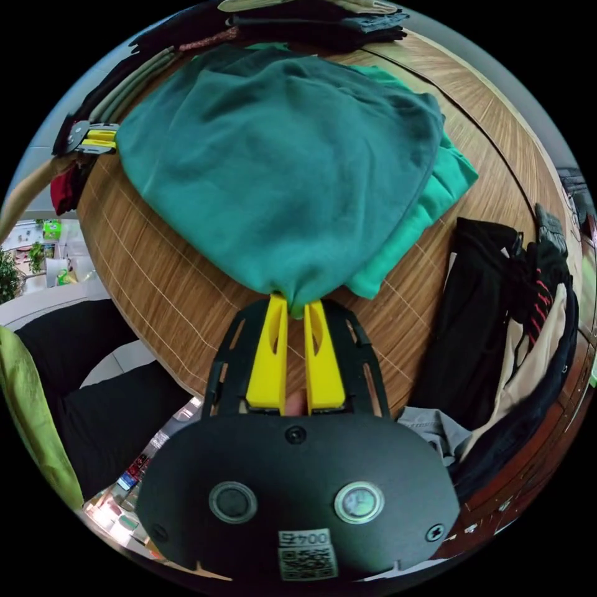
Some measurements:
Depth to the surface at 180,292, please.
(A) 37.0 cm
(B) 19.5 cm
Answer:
(B) 19.5 cm
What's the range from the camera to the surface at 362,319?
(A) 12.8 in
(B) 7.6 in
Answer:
(B) 7.6 in
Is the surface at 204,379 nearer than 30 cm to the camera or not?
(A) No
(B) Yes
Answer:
(B) Yes
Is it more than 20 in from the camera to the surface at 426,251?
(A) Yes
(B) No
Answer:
(B) No
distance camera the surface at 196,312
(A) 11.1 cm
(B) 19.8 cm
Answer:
(B) 19.8 cm
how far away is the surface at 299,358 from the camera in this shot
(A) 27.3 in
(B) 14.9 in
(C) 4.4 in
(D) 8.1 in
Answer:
(D) 8.1 in
